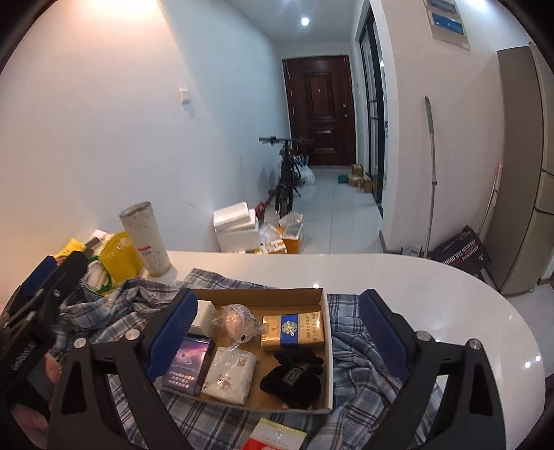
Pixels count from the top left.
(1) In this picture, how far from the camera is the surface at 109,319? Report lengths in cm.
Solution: 30.0 centimeters
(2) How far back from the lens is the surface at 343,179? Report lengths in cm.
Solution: 312.6 centimeters
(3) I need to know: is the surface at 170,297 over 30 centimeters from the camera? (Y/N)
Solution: Y
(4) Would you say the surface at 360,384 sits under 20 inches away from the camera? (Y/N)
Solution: Y
